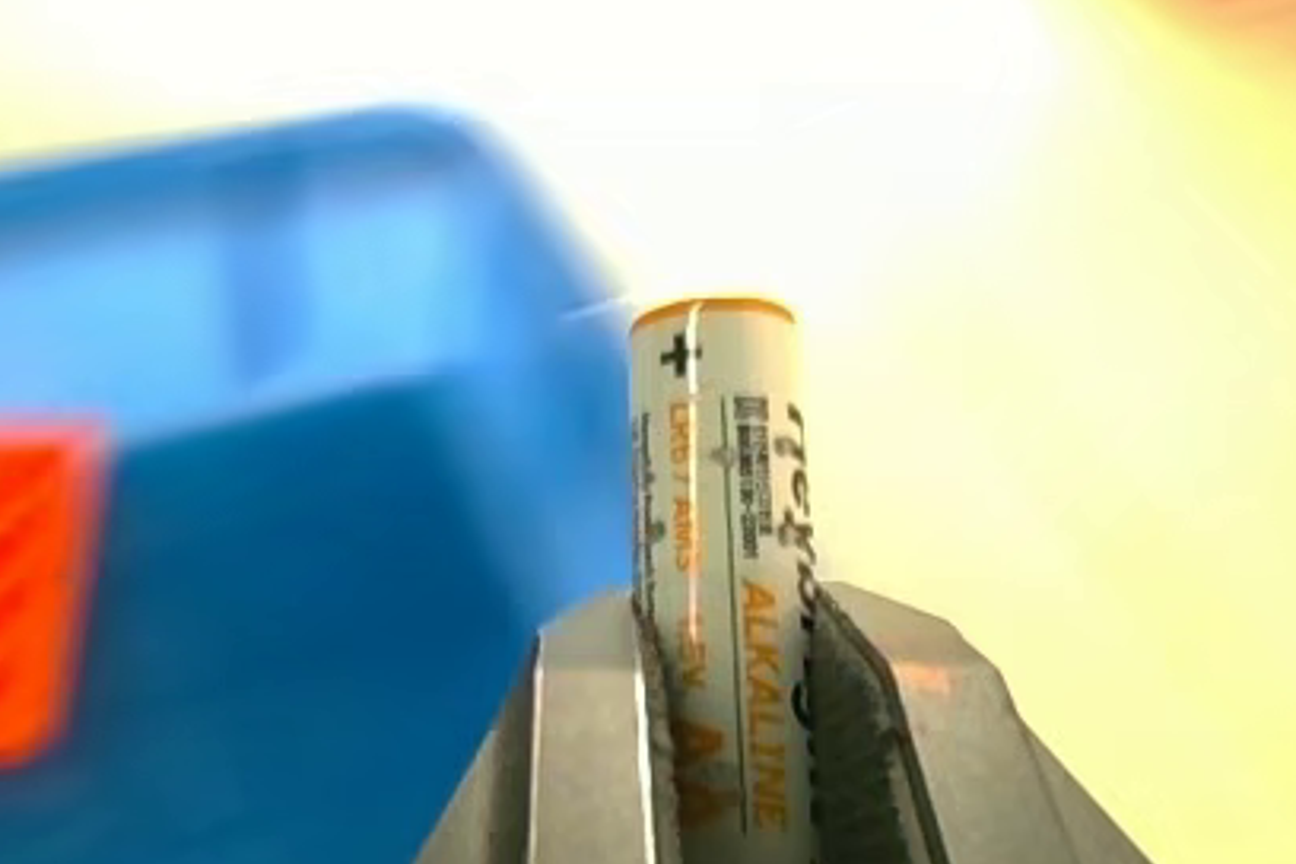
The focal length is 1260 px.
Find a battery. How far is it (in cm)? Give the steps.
Position in the image: (722, 481)
Opposite edges: (647, 613), (812, 609)
Apparent size = √((812 - 647)² + (613 - 609)²) = 165 px
Actual size ≈ 1.2 cm
Distance from the camera = focal length · actual size / apparent size = 1260 · 1.2 / 165 = 9.2 cm
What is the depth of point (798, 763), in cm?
8.8
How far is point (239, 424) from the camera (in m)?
0.236
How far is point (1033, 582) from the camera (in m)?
0.244
